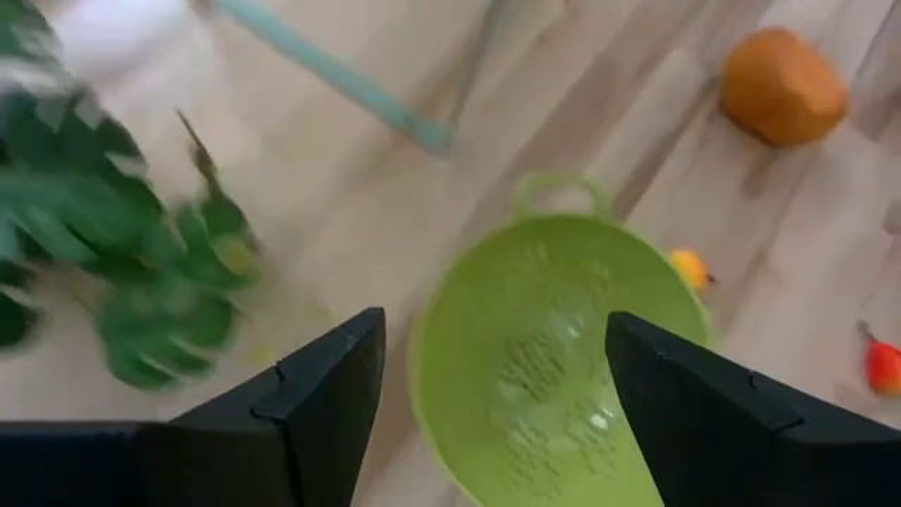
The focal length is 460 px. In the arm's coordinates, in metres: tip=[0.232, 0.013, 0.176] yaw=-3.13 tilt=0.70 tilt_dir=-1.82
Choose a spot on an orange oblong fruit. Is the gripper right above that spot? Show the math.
Orange oblong fruit: pixel (783, 90)
Where the gripper would land: (425, 374)
Offset right in the picture ≈ 0.244 m
Offset up in the picture ≈ 0.191 m
Picture right, in the arm's axes = (cos(yaw), sin(yaw)) = (cos(-3.13), sin(-3.13)) = (-1.000, -0.012)
Picture up, in the arm's axes = (-sin(yaw), cos(yaw)) = (0.012, -1.000)
Move = offset right * picture right + offset up * picture up = 0.244 * (-1.000, -0.012) + 0.191 * (0.012, -1.000) = (-0.242, -0.194) m
Target = tip + move = (0.232, 0.013) + (-0.242, -0.194) = (-0.010, -0.181) m
Length of the move = sqrt((-0.242)^2 + (-0.194)^2) = 0.310 m
Lined up (within 0.02 m)? 0.310 >= 0.02, so no
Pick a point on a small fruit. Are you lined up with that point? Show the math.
Small fruit: pixel (874, 364)
Where the gripper would land: (425, 374)
Offset right in the picture ≈ 0.315 m
Offset up in the picture ≈ 0.012 m
Picture right, in the arm's axes = (cos(yaw), sin(yaw)) = (cos(-3.13), sin(-3.13)) = (-1.000, -0.012)
Picture up, in the arm's axes = (-sin(yaw), cos(yaw)) = (0.012, -1.000)
Move = offset right * picture right + offset up * picture up = 0.315 * (-1.000, -0.012) + 0.012 * (0.012, -1.000) = (-0.315, -0.016) m
Target = tip + move = (0.232, 0.013) + (-0.315, -0.016) = (-0.083, -0.003) m
Length of the move = sqrt((-0.315)^2 + (-0.016)^2) = 0.315 m
Lined up (within 0.02 m)? 0.315 >= 0.02, so no
